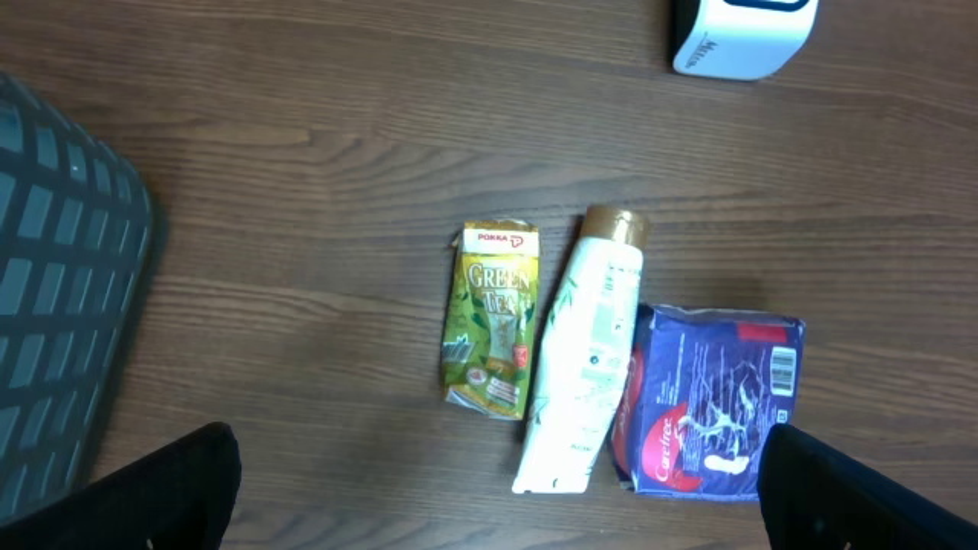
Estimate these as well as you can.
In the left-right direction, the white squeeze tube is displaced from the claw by 67 millimeters to the right.
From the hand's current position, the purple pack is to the right.
